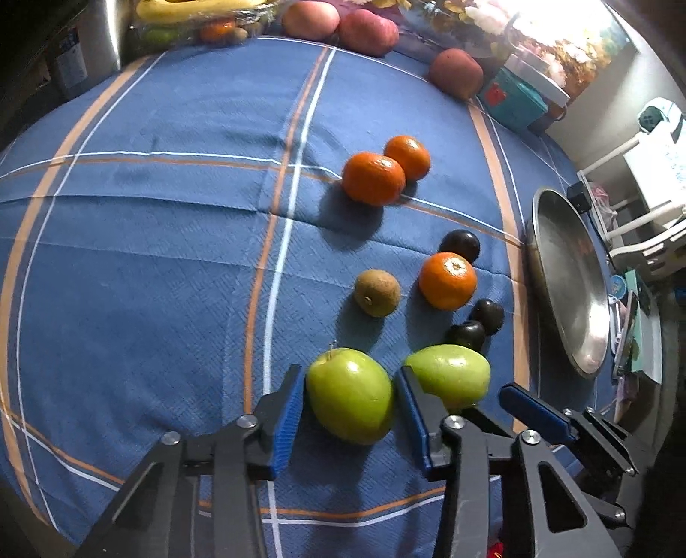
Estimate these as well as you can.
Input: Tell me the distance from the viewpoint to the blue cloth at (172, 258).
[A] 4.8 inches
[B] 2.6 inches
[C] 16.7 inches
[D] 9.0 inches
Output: A
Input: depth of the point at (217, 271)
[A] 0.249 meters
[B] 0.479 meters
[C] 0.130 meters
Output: C
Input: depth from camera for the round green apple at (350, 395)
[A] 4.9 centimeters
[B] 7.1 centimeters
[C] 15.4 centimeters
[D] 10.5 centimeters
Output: D
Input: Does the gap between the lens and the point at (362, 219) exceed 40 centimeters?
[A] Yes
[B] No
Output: B
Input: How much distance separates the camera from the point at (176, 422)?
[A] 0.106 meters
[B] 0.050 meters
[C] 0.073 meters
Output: A
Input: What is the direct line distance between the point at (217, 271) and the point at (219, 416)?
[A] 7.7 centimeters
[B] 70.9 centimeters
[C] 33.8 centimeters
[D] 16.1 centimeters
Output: A
